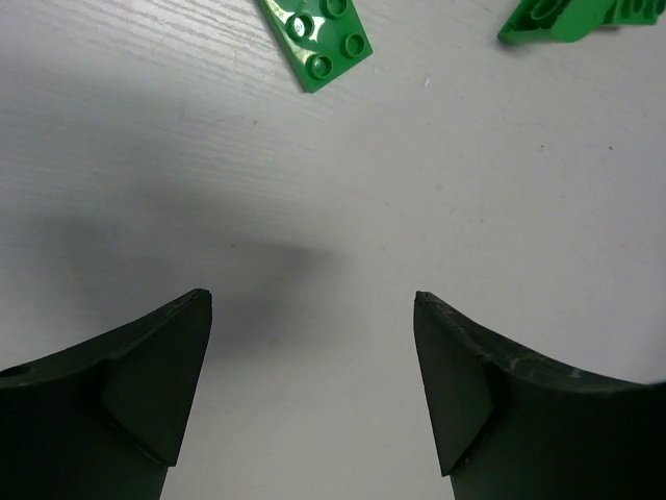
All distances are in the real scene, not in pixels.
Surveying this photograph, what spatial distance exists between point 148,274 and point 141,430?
9.9 centimetres

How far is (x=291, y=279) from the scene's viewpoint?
20.9 cm

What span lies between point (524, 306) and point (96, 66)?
0.28m

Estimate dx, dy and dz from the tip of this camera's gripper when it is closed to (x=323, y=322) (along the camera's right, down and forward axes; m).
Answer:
(0.004, 0.021, 0.077)

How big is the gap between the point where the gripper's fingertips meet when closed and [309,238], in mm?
59

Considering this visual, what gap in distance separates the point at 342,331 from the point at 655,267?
27.4 cm

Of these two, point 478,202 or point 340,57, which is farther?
point 478,202

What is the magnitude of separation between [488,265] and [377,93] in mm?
133

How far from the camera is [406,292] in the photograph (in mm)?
240

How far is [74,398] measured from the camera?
70 millimetres

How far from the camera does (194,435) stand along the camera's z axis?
0.23m

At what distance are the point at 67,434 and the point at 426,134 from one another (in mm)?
188

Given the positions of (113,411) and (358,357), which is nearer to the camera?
(113,411)

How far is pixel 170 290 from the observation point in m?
0.19

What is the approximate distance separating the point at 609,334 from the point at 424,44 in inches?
11.75

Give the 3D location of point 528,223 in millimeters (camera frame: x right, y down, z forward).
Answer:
(127, -19, 254)

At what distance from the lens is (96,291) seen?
0.17 meters

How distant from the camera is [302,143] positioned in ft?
0.60

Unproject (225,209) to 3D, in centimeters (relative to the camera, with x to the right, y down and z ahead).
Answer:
(-4.4, -2.0, 18.2)

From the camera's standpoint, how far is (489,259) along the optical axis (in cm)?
25.4

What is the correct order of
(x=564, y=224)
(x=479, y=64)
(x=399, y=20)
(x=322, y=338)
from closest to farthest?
(x=399, y=20), (x=479, y=64), (x=322, y=338), (x=564, y=224)

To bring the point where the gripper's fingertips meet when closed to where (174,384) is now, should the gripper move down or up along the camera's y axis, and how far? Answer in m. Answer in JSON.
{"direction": "down", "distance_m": 0.020}

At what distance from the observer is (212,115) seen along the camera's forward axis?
0.541ft

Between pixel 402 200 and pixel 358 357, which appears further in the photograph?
pixel 358 357

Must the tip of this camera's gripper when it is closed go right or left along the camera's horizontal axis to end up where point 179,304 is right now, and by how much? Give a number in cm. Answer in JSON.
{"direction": "left", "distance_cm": 3.9}

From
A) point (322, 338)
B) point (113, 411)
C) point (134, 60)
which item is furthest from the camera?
point (322, 338)

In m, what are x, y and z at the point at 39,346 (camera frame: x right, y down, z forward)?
(-0.124, 0.040, 0.176)
